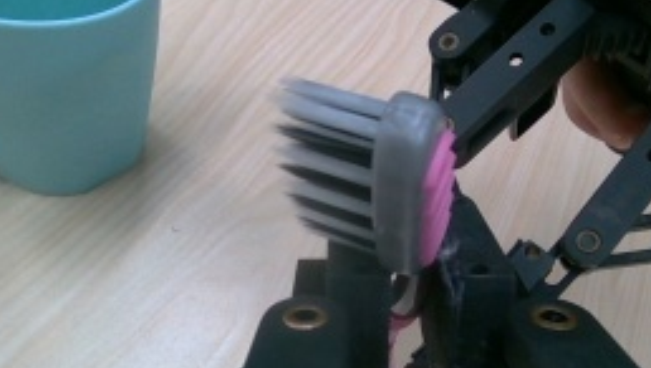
> Tell me the distance between the camera and the pink toothbrush seen at (x=404, y=190).
6.7cm
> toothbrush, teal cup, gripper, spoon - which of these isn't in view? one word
Spoon
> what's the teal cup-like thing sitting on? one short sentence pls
It's sitting on a pale wood-grain surface.
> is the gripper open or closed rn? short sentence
The gripper is closed on the toothbrush.
